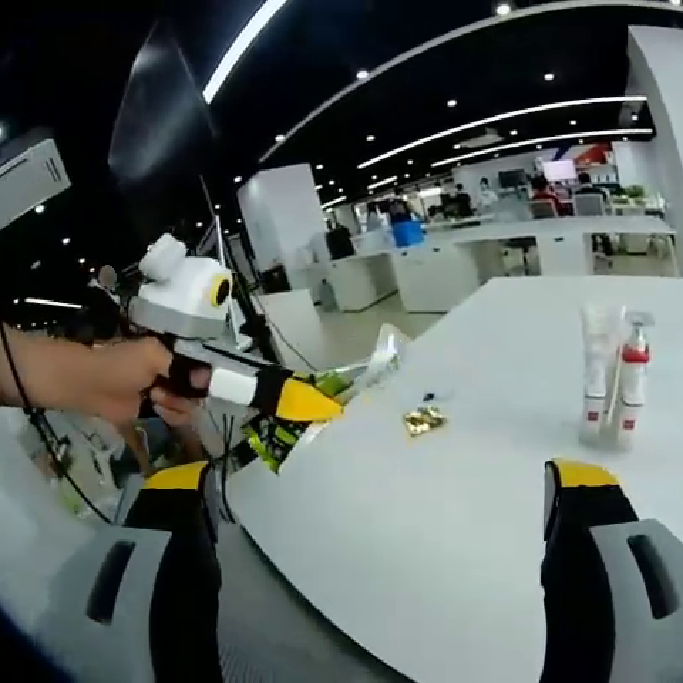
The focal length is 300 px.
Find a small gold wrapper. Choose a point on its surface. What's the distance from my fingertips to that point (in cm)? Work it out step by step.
Where the fingertips would meet: at (404, 457), depth ≈ 12.8 cm
Small gold wrapper: at (426, 419), depth ≈ 47.8 cm
Forward = object depth − fingertip depth = 47.8 − 12.8 = 35.0 cm
Right of the fingertips ≈ 6.6 cm
Down from the fingertips ≈ 8.3 cm
Straight-line distance = √(forward² + right² + down²) = √(35.0² + 6.6² + 8.3²) = 36.6 cm
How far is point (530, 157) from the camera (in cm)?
463.6
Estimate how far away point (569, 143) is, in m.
4.140
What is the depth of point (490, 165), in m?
4.990
